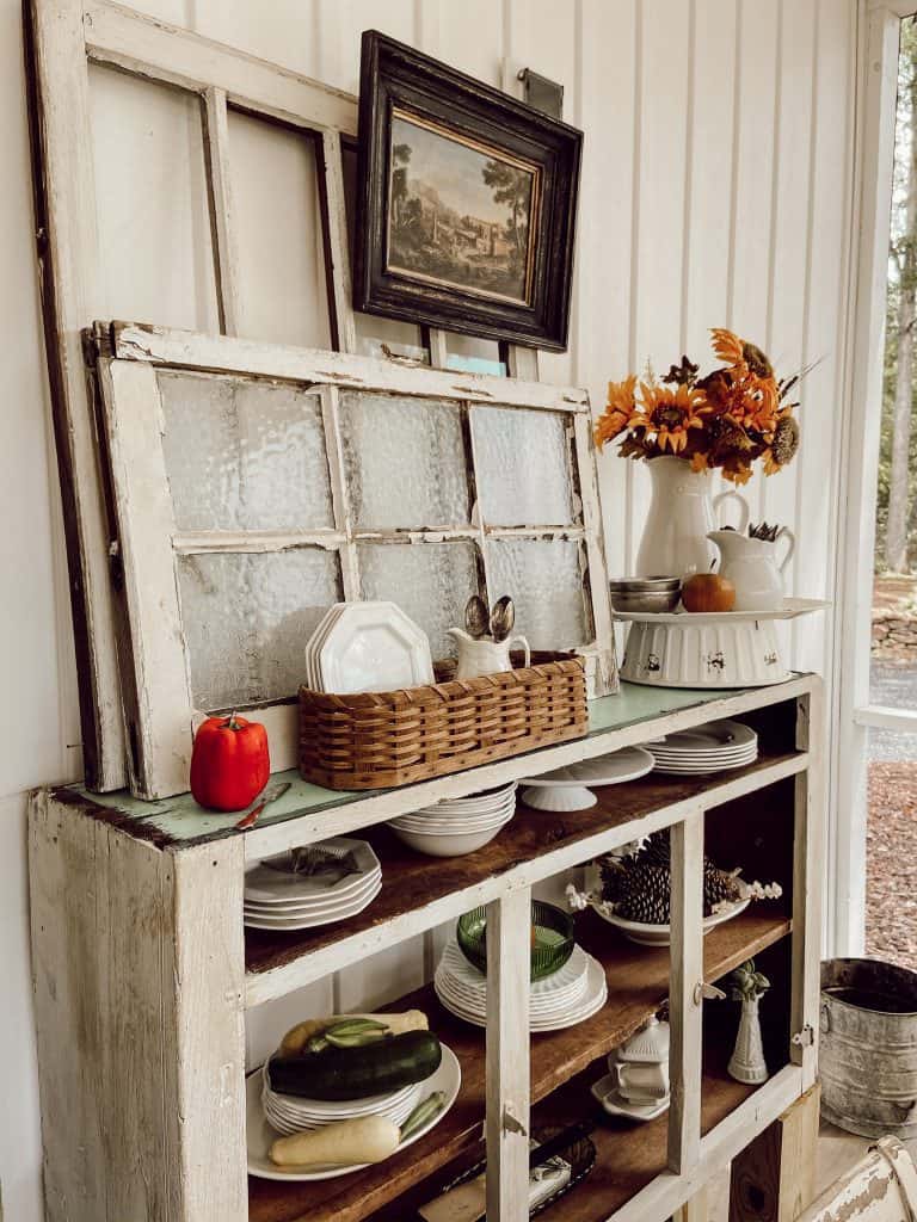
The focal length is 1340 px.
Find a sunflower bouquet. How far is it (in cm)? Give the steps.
Position in the image: (708, 413)
Endpoints: (596, 423), (797, 406)
Size in pixels = √((797 - 596)² + (423 - 406)²) = 202 px
Actual size ≈ 34.7 cm
Depth = focal length × actual size / size in pixels = 1340 × 34.7 / 202 = 230.2 cm
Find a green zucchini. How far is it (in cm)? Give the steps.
Position in the image: (357, 1068)
Endpoints: (270, 1081), (442, 1055)
Size in pixels = √((442 - 270)² + (1081 - 1055)²) = 174 px
Actual size ≈ 23.0 cm
Depth = focal length × actual size / size in pixels = 1340 × 23.0 / 174 = 177.1 cm
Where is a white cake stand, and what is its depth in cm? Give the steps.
Position in the image: (583, 777)
Endpoints: (523, 801), (652, 757)
Size in pixels = √((652 - 523)² + (801 - 757)²) = 136 px
Actual size ≈ 21.3 cm
Depth = focal length × actual size / size in pixels = 1340 × 21.3 / 136 = 209.9 cm
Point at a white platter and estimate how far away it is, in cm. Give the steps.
Position in the image: (326, 1171)
Endpoints: (248, 1149), (461, 1082)
Size in pixels = √((461 - 248)² + (1149 - 1082)²) = 223 px
Actual size ≈ 30.3 cm
Depth = focal length × actual size / size in pixels = 1340 × 30.3 / 223 = 182.1 cm
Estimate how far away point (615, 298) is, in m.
2.548
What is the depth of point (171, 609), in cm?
166.6
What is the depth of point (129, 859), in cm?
154.7
